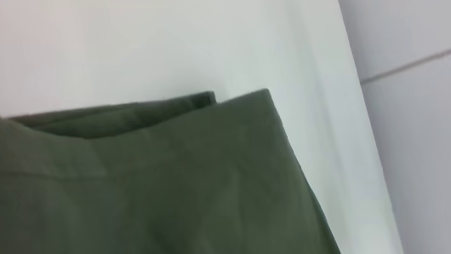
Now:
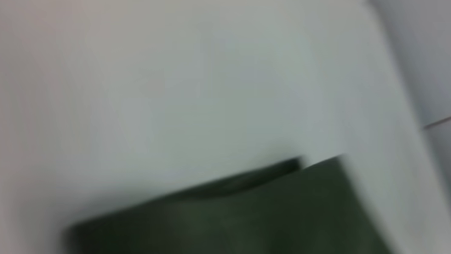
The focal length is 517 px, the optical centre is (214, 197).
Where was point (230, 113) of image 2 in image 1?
[82, 39]
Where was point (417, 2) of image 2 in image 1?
out of view
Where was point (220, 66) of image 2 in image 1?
out of view
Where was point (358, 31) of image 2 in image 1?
out of view
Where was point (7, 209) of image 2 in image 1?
out of view
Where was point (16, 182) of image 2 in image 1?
out of view
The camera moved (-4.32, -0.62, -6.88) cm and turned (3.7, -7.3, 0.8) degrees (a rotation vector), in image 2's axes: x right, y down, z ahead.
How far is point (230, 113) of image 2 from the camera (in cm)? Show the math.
Match in image 1: (82, 39)
Lens distortion: small
With the camera's turn undone = (82, 39) rotated by (-3.7, 7.3, -0.8) degrees = (150, 79)
Parallax in x = 150 − 230 = -80 px
Pixels from centre = 150 − 214 = -64 px
Depth = (focal length × move right − pixels from centre × move ahead) / parallax = (517 × (-4.32) − (-64) × (-6.88)) / (-80) = (-2233.44 − 440.32) / (-80) = -2673.76 / (-80) = 33.4 cm
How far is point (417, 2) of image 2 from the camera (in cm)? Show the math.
Match in image 1: out of view, so can't triangulate
Depth ≈ 76.5 cm
